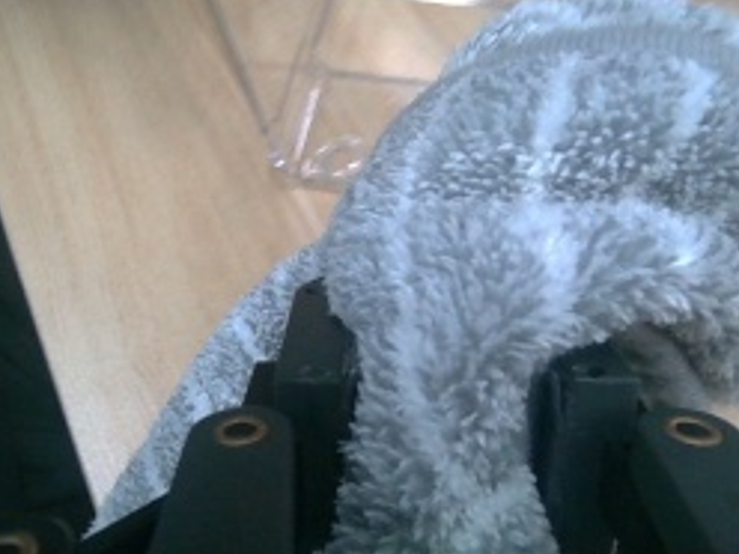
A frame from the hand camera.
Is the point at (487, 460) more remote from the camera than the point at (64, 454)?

No

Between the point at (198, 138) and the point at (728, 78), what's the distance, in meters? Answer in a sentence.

That's roughly 0.164 metres.

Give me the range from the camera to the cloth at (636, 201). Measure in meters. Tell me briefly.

Approximately 0.085 metres.

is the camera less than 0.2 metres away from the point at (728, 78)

Yes

